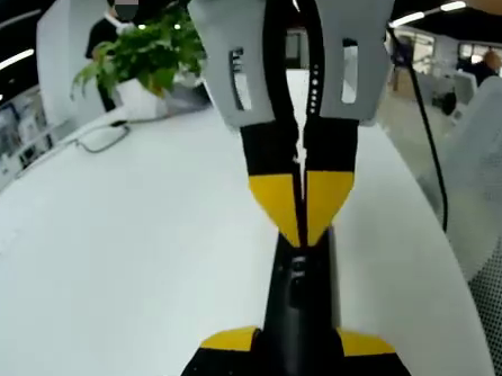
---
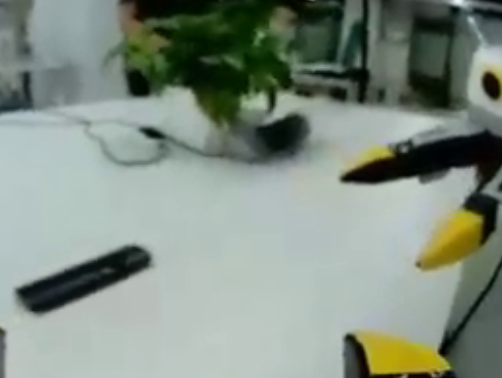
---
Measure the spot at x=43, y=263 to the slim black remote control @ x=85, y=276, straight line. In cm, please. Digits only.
6.3
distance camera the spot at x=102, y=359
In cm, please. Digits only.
29.0
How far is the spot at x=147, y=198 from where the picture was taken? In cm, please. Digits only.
60.5
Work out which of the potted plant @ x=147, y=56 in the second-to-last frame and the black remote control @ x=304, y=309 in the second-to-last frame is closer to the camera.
black remote control
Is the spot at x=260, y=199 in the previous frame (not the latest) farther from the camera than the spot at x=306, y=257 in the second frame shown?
no
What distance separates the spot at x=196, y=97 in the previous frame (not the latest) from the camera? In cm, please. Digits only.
58.0
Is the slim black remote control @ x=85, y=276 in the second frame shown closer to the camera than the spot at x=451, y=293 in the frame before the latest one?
no
